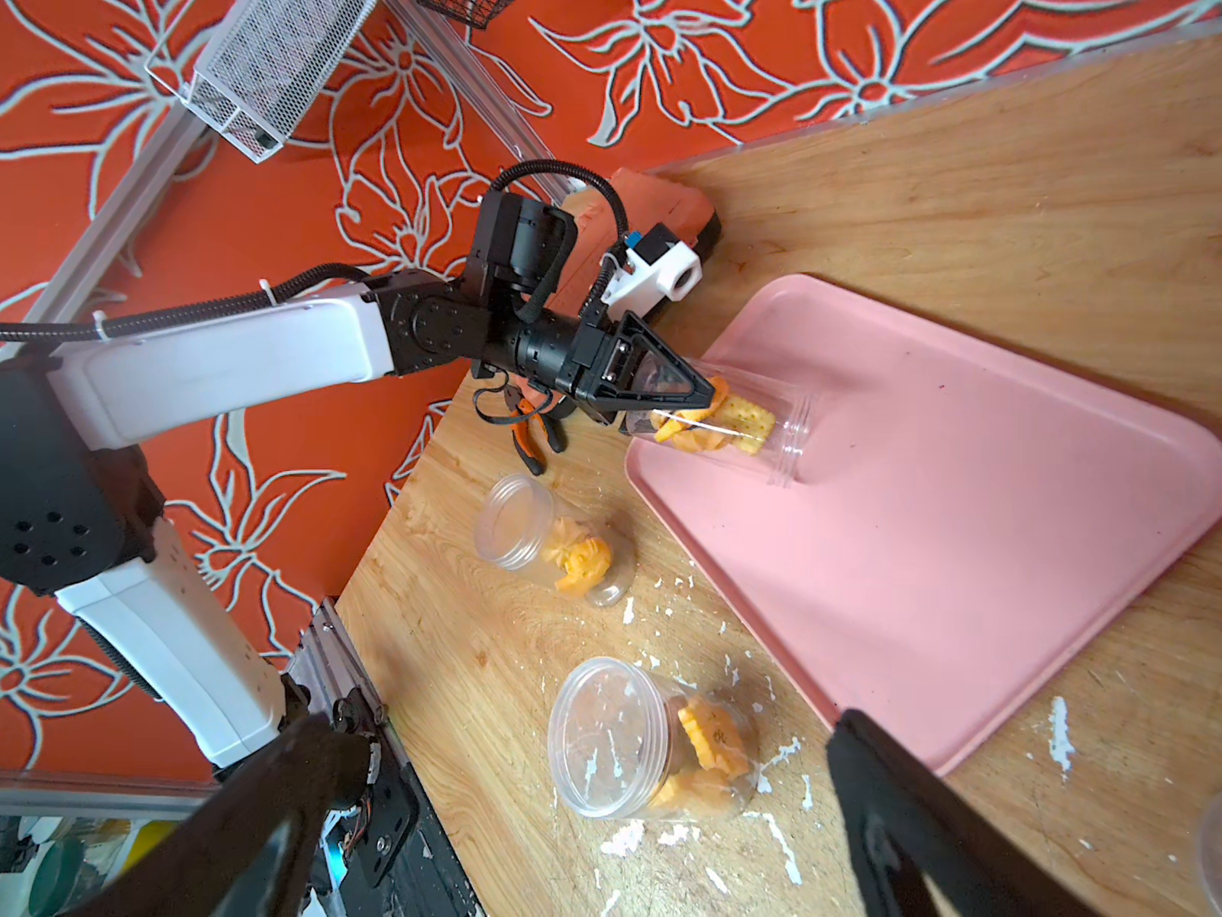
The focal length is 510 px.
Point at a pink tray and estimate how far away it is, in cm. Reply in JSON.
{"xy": [998, 494], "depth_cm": 28.5}
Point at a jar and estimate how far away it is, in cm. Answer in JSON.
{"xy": [652, 750], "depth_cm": 23.2}
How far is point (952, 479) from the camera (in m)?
0.303
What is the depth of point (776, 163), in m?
0.539
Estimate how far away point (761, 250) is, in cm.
49.8
